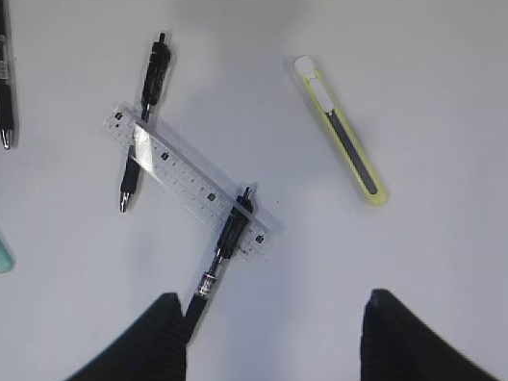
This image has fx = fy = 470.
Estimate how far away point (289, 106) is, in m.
0.373
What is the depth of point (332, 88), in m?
0.369
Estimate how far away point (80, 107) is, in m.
0.393
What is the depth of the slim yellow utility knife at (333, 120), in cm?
36.0
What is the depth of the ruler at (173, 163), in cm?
37.4
